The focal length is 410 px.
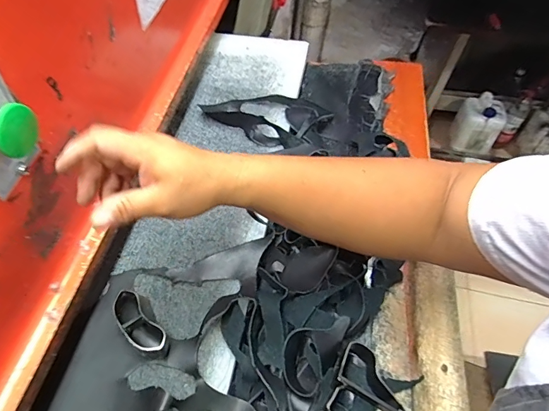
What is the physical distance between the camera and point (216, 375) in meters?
0.42

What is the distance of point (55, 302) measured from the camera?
0.38 meters

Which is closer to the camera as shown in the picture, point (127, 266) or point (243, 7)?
point (127, 266)

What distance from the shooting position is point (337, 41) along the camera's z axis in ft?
7.07

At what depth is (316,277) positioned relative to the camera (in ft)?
1.63

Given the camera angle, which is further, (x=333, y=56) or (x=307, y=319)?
(x=333, y=56)

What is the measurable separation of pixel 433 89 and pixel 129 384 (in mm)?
2198

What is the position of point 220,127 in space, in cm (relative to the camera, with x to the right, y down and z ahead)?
(-8.9, -12.4, 65.8)

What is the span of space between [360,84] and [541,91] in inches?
67.83

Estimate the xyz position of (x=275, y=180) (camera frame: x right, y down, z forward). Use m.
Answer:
(-0.001, -0.021, 0.353)

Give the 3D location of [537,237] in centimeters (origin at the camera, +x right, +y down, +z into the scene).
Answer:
(17.0, 2.2, 29.2)

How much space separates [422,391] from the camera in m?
0.43

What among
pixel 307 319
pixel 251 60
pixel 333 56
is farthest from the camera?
pixel 333 56

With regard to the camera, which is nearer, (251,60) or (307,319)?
(307,319)

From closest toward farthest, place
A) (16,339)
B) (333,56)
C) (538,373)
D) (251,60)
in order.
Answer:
(538,373)
(16,339)
(251,60)
(333,56)

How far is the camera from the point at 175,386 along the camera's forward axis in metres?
0.41

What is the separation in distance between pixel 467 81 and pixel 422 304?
204.3cm

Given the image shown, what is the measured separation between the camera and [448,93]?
7.248 ft

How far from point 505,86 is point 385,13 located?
0.72m

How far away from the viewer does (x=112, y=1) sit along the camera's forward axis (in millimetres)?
433

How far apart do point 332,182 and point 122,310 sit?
270mm

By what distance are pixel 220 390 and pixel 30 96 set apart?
0.33 m

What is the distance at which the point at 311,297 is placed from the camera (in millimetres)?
474
